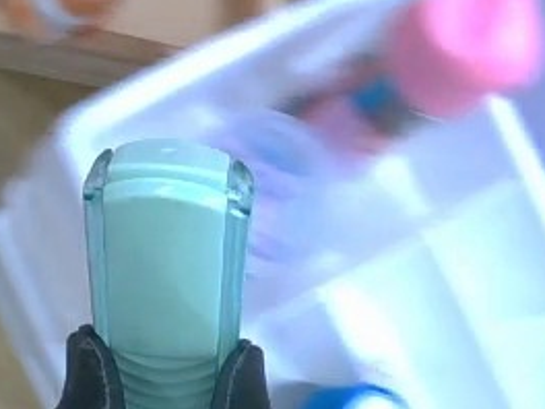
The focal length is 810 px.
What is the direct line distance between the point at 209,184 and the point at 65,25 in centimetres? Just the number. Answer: 35.5
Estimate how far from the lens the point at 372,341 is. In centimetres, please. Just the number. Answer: 35.6
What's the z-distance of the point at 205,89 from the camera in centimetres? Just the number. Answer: 30.9
